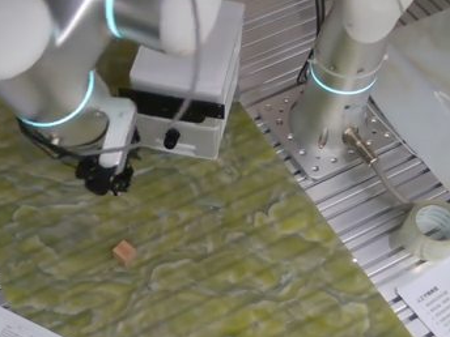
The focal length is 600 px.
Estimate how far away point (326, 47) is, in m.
1.06
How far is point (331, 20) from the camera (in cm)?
101.7
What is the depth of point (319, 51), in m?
1.08
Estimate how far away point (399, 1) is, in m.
0.94
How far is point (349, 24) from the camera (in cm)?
97.7
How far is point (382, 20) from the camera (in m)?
0.97
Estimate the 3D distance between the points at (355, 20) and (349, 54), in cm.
7.8
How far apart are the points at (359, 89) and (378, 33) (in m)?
0.13
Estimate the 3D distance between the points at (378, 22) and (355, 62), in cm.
8.9
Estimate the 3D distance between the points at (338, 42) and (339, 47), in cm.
1.0
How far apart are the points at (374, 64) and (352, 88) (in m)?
0.06
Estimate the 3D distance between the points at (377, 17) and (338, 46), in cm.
8.9
